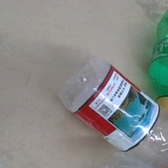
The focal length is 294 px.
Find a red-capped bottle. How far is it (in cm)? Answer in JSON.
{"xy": [124, 109], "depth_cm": 27.2}
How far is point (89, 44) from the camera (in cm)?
37.2
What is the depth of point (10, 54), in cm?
32.5
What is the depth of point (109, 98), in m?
0.269
